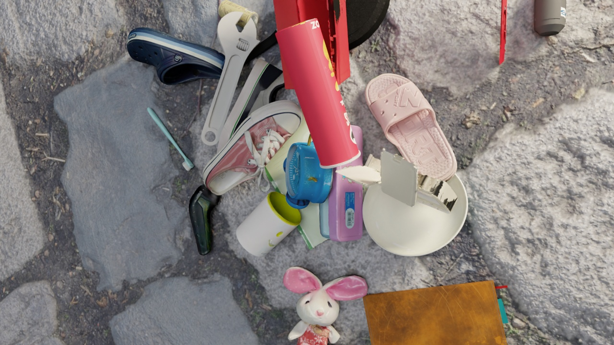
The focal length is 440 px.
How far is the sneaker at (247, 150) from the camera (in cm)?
83.9
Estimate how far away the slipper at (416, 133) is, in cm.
77.4
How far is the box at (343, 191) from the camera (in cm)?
81.8
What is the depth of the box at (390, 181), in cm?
69.0
